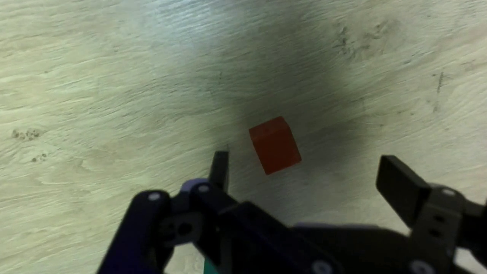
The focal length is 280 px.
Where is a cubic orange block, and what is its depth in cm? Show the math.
Location: (276, 147)
Opposite edges: (265, 121), (284, 168)
Span in pixels = sqrt((284 - 265)^2 + (168 - 121)^2) = 51 px
Actual span: about 5.1 cm
Distance = focal length * actual span / span in pixels = 280 * 5.1 / 51 = 28.0 cm
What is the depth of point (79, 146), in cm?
28.6
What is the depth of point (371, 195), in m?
0.34
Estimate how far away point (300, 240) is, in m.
0.08
